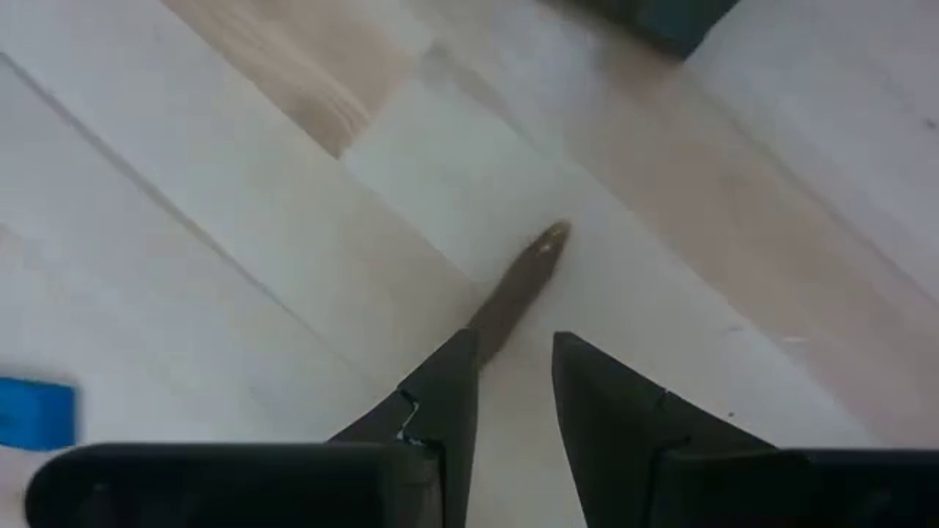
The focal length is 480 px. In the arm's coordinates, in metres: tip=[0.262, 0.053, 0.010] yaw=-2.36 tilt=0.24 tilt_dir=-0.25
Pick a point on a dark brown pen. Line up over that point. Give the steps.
Dark brown pen: at (517, 291)
Where the gripper would land: (519, 319)
Error right in the image: about -0.001 m
Error up in the image: about 0.008 m
Image right, in the arm's axes = (cos(yaw), sin(yaw)) = (cos(-2.36), sin(-2.36)) = (-0.710, -0.704)
Image up, in the arm's axes = (-sin(yaw), cos(yaw)) = (0.704, -0.710)
Move = error right * image right + error up * image up = -0.001 * (-0.710, -0.704) + 0.008 * (0.704, -0.710) = (0.006, -0.005) m
New position = tip + move = (0.262, 0.053) + (0.006, -0.005) = (0.268, 0.048) m
Length of the move = sqrt(0.006^2 + (-0.005)^2) = 0.008 m
Lined up before moving (within 0.02 m)? 0.008 < 0.02, so yes
